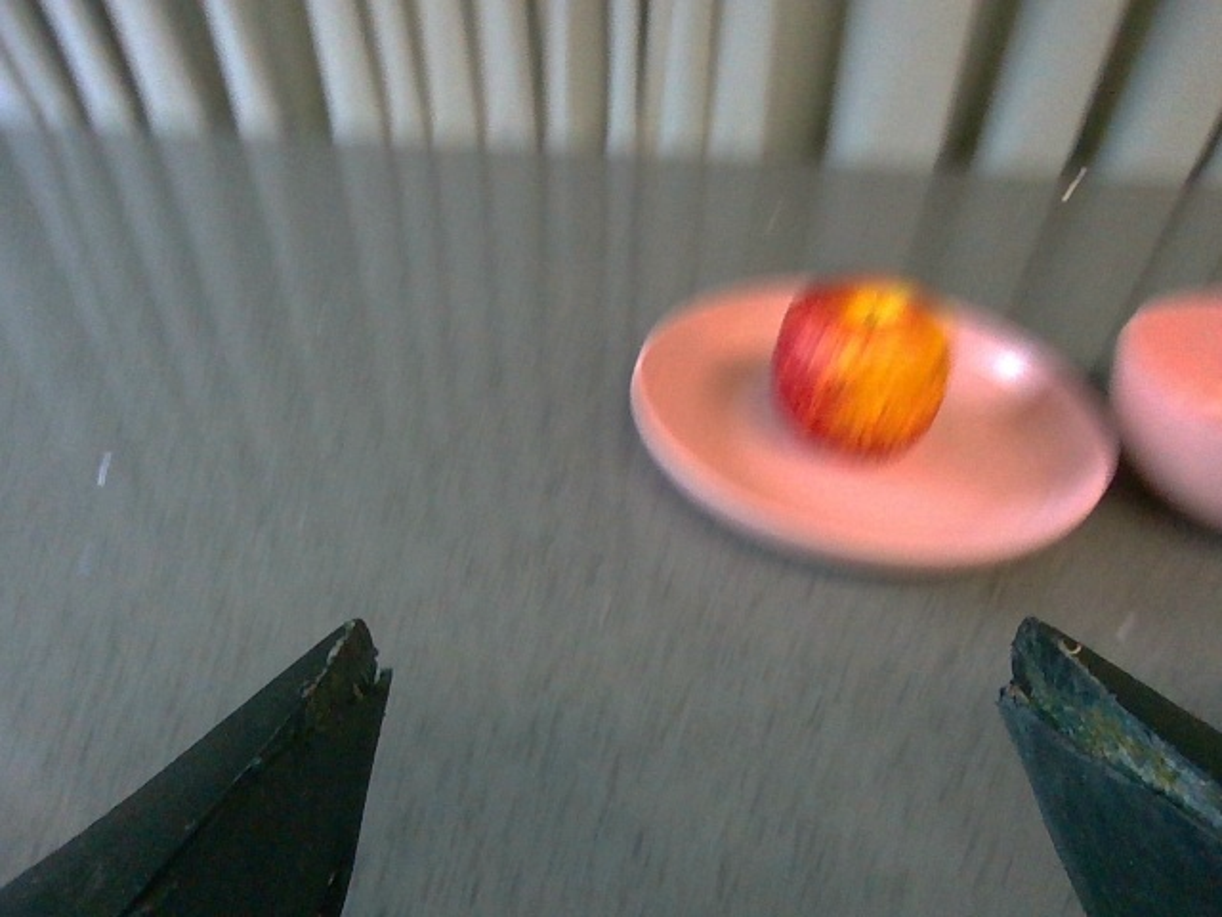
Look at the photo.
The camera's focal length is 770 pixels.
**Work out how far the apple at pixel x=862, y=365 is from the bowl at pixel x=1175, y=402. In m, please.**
0.112 metres.

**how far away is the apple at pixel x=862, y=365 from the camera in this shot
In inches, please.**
11.2 inches.

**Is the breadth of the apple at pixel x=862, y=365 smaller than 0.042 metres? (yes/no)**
No.

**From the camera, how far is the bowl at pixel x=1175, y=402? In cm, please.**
27.4 centimetres.

